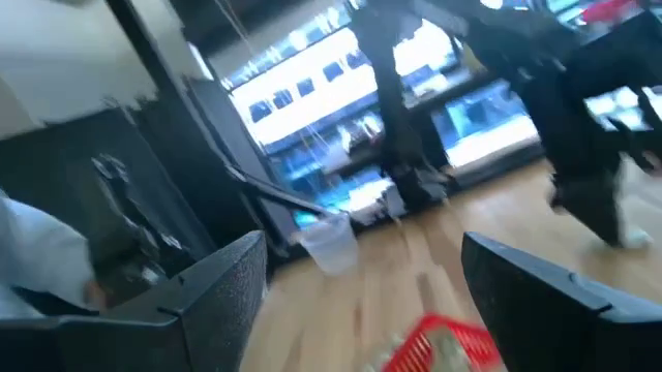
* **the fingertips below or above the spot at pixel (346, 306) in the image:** above
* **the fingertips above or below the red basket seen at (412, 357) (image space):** above
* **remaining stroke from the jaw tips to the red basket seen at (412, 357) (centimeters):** 15.6
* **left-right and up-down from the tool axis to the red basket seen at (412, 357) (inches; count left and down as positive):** (-2.5, 8.6)
